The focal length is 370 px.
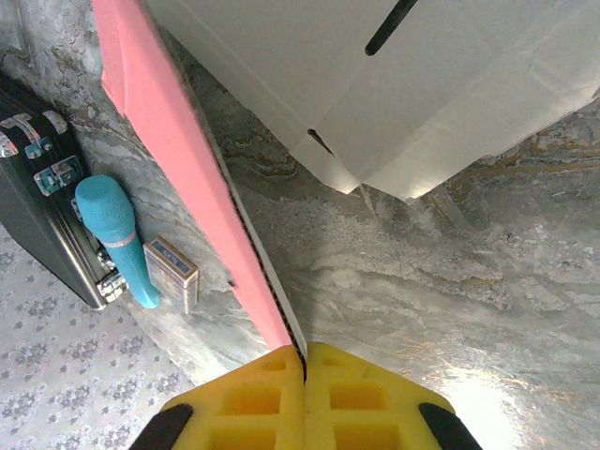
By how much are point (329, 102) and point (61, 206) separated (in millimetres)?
336

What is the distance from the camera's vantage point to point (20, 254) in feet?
2.319

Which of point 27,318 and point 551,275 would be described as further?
point 27,318

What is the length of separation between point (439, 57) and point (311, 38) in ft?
0.160

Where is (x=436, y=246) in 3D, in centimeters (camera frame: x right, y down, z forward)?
(6.5, 1.0, 17.5)

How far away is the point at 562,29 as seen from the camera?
0.090 metres

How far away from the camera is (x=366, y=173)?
0.158 meters

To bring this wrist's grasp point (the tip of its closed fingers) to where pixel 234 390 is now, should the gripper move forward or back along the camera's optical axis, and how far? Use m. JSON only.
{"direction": "back", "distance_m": 0.022}

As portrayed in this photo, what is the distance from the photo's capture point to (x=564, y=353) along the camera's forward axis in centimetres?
16.9

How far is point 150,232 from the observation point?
388 millimetres

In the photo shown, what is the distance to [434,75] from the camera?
115 mm

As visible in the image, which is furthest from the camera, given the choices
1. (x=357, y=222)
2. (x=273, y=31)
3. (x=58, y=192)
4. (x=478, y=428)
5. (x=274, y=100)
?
(x=58, y=192)

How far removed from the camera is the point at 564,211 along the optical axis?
0.131m

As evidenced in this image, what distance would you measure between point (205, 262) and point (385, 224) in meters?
0.213

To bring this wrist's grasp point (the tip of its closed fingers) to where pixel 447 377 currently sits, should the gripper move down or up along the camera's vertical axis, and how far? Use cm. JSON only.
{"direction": "down", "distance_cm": 6.2}

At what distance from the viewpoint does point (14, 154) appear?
0.304 meters

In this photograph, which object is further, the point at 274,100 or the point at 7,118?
the point at 7,118

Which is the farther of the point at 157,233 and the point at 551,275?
the point at 157,233

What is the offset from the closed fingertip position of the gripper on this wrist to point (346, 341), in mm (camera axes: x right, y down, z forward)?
(34, 55, 190)

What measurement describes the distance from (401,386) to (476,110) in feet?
0.298

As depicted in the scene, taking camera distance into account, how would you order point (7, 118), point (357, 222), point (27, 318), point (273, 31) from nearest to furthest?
1. point (273, 31)
2. point (357, 222)
3. point (7, 118)
4. point (27, 318)

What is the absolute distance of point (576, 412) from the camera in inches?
7.37

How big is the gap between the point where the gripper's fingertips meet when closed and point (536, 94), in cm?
10.2

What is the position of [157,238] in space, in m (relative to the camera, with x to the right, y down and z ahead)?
(-0.149, 0.014, 0.376)

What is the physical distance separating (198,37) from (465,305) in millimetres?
192

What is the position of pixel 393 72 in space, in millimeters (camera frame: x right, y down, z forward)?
(31, -52, 123)

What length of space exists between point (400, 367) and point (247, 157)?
0.180 metres
